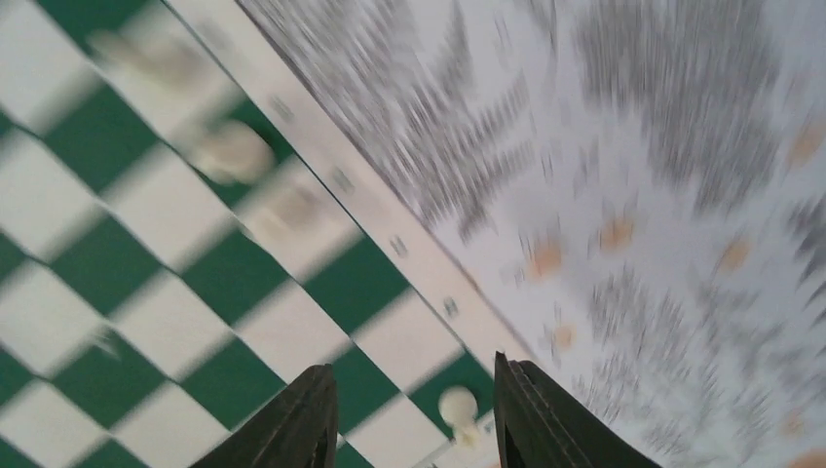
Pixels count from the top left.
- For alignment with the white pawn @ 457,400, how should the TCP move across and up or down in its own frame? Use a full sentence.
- To line the gripper up with the white pawn @ 457,400 in its own frame, it should move 0.016 m to the right and 0.086 m down.
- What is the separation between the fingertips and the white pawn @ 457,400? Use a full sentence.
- From the end effector fingertips to the white pawn @ 457,400 it is 0.116 m.
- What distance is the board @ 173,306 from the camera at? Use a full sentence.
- The image puts the board at a depth of 0.182 m.
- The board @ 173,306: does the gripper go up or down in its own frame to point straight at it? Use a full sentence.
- In the gripper frame, the vertical direction toward the board @ 173,306 is down.
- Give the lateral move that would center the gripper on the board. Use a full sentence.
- In the left-right direction, the board is displaced from the claw by 0.110 m to the left.
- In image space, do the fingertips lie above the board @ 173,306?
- No.
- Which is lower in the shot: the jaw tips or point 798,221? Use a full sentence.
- In the shot, the jaw tips appear lower than point 798,221.
